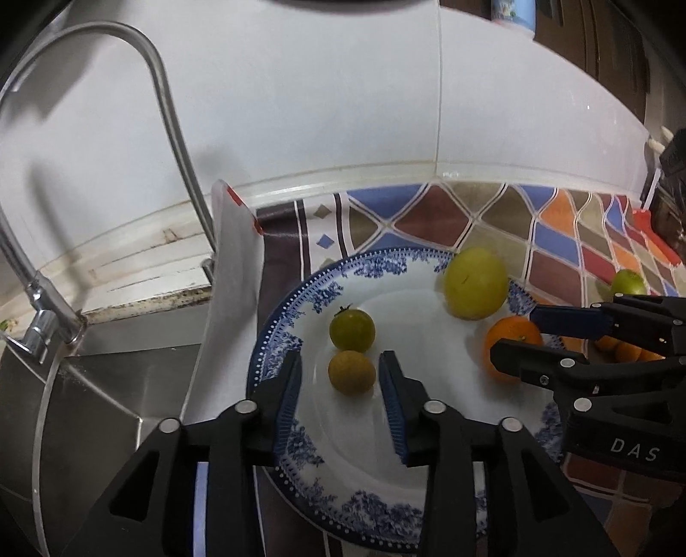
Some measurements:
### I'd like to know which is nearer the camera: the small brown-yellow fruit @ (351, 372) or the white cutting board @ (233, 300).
the small brown-yellow fruit

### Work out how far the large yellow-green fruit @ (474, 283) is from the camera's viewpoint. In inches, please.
6.0 inches

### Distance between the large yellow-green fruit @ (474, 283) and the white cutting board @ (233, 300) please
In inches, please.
6.3 inches

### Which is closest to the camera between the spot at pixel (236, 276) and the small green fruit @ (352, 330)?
the small green fruit @ (352, 330)

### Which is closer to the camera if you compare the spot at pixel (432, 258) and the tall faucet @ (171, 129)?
the tall faucet @ (171, 129)

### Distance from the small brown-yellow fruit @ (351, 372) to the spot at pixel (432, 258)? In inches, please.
5.0 inches

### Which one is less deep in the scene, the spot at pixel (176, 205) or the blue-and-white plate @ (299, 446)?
the blue-and-white plate @ (299, 446)

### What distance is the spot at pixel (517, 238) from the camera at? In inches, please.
9.8 inches

